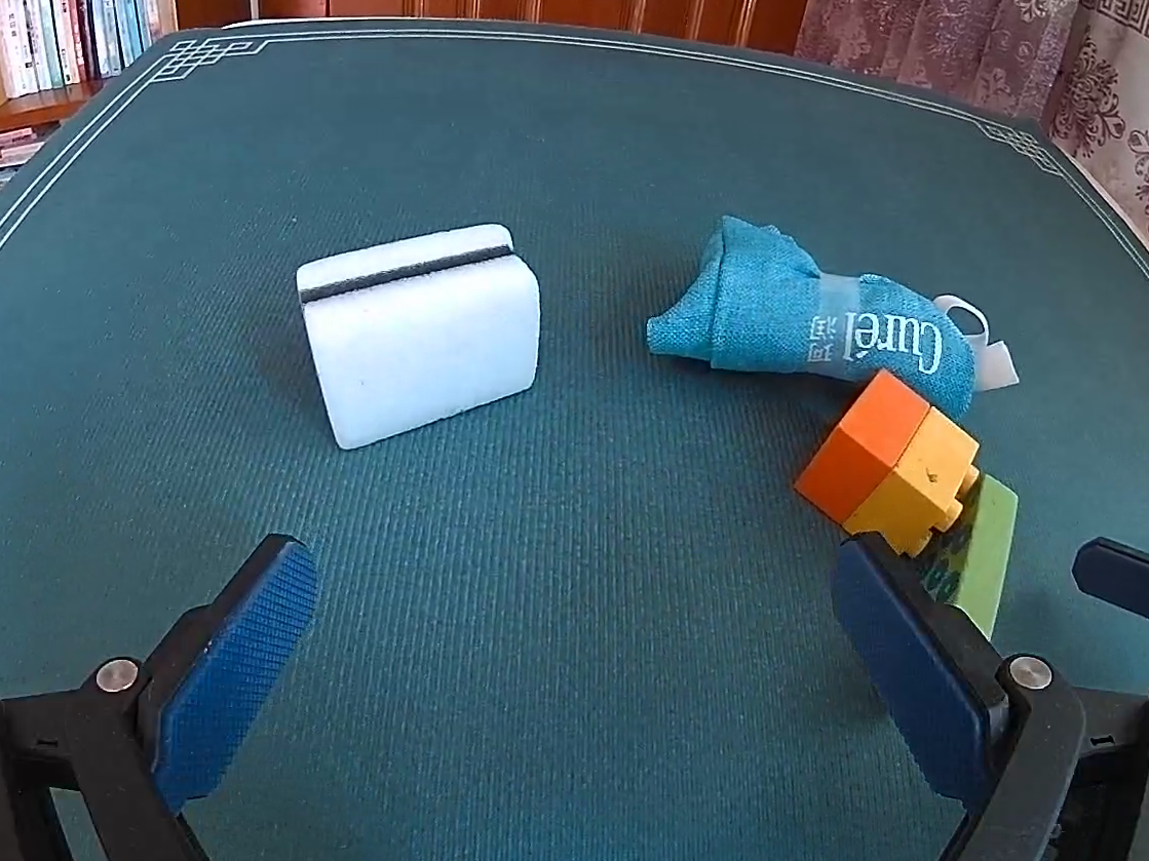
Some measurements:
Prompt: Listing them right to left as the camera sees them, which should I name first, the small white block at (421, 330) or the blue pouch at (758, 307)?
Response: The blue pouch

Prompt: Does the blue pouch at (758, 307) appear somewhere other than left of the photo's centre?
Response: Yes

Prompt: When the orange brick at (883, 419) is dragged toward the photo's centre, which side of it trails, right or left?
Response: Right

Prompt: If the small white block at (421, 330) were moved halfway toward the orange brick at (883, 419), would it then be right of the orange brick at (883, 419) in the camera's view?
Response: No

